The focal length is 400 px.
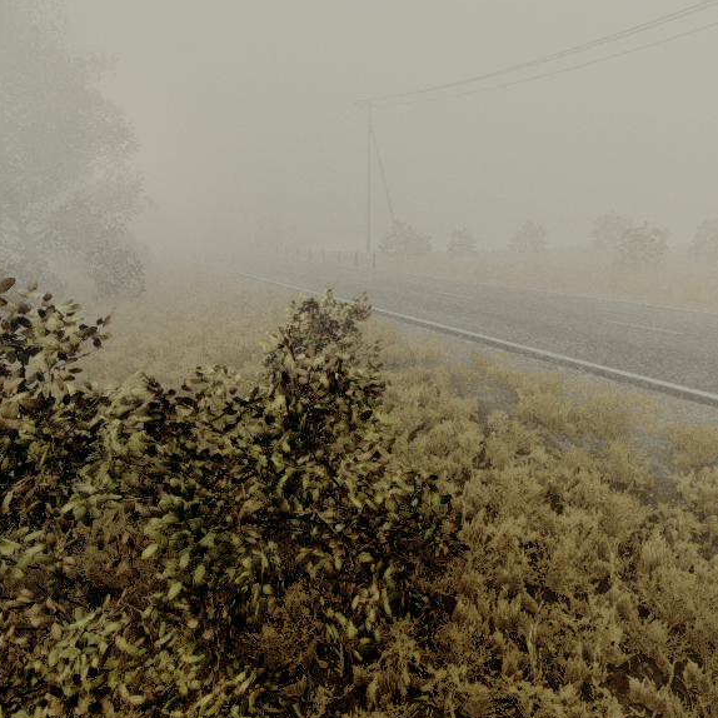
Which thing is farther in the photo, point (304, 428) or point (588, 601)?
point (588, 601)

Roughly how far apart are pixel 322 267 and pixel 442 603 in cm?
2728

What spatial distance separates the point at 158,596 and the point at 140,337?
12.1 m

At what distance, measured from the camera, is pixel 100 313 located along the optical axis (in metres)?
18.9

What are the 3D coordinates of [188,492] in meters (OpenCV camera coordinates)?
(-1.36, 1.06, 3.10)

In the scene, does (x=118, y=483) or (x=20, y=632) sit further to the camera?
(x=20, y=632)

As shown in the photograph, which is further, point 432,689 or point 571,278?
point 571,278

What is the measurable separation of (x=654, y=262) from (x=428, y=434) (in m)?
24.2

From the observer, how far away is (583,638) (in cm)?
406

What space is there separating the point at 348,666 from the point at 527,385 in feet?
21.1

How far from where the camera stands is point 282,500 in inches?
112

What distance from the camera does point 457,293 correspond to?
18175mm

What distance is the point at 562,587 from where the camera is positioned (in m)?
4.34

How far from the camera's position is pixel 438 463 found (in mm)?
6731

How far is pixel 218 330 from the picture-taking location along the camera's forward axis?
1389 cm

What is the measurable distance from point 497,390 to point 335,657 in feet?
21.8

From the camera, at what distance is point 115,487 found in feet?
10.5

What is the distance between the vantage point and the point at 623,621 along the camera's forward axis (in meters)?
3.97

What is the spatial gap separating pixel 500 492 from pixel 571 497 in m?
0.89

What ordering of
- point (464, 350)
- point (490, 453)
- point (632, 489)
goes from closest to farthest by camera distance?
1. point (632, 489)
2. point (490, 453)
3. point (464, 350)

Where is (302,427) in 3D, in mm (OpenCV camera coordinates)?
(-537, 640, 3696)

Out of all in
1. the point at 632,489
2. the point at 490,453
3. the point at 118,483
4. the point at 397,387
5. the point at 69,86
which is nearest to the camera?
the point at 118,483

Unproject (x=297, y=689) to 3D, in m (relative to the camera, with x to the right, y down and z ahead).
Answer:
(-0.57, 3.03, 3.54)
